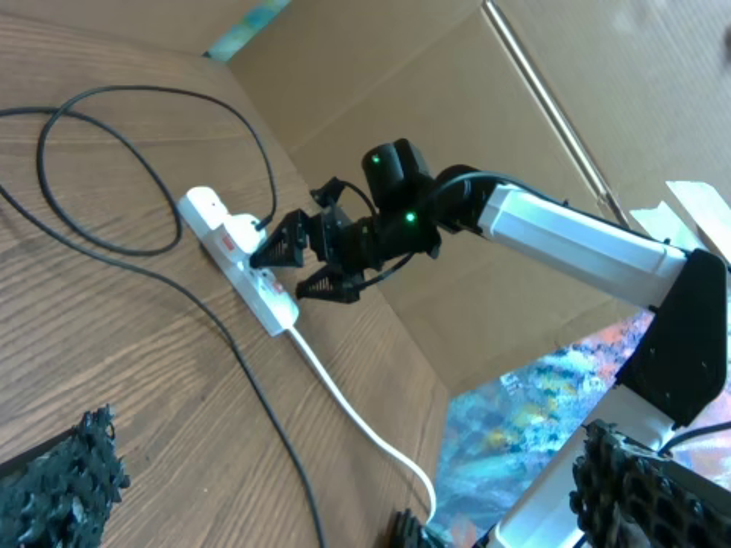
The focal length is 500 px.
depth from camera for the spot at (143, 381)
Roughly is fine. Use a full sentence.
From the lens, the spot at (143, 381) is about 428 mm away.
How far is the cardboard wall at (477, 124) from me, looking through this camera? Roughly is fine. Use a full sentence.
As far as I can tell, the cardboard wall at (477, 124) is 857 mm from the camera.
What is the depth value of the spot at (156, 204)? Roughly is fine. Use a full sentence.
The camera is separated from the spot at (156, 204) by 564 mm.
